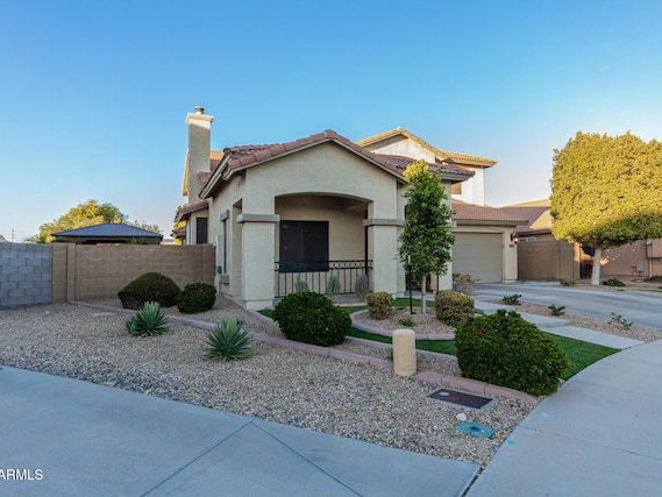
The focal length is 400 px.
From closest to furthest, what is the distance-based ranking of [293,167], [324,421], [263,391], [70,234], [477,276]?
[324,421], [263,391], [293,167], [70,234], [477,276]

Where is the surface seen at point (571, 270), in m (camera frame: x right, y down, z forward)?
(13.91, 1.27, 22.77)

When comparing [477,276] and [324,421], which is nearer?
[324,421]

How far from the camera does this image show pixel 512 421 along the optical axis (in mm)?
4316

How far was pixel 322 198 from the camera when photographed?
13.9 metres

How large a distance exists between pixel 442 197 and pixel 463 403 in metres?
4.81

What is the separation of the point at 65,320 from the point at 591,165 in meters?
21.8

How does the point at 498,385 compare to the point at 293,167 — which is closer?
the point at 498,385

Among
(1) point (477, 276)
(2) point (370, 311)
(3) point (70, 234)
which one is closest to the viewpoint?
(2) point (370, 311)

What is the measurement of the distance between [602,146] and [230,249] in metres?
17.9

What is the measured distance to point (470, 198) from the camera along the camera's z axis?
85.1 ft

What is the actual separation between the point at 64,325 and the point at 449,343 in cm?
841

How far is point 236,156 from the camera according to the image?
12.2 m

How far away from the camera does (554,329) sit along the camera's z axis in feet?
29.3

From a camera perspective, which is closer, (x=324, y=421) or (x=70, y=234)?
(x=324, y=421)

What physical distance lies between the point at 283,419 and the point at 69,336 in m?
5.88

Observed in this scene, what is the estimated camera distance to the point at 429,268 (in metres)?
8.67

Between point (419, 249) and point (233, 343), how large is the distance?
4478mm

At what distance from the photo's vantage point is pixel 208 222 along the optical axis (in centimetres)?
1762

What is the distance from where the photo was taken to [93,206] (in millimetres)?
43424

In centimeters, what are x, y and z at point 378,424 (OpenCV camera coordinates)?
(51, 186, 419)

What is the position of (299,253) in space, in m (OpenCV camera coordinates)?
(-1.07, 0.16, 13.50)

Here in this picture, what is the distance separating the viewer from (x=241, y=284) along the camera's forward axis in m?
12.3
